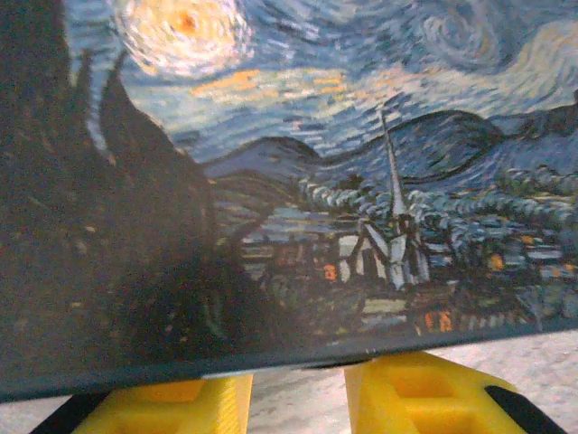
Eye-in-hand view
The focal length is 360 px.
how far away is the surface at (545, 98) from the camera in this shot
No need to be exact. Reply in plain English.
About 8 cm.
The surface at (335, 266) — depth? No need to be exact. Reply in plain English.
Approximately 6 cm.
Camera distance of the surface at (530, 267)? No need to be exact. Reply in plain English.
Around 7 cm.
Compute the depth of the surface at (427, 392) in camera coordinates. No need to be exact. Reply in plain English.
7 cm.
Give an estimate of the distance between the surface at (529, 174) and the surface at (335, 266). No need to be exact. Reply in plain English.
4 cm
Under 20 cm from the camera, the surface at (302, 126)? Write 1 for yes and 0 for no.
1
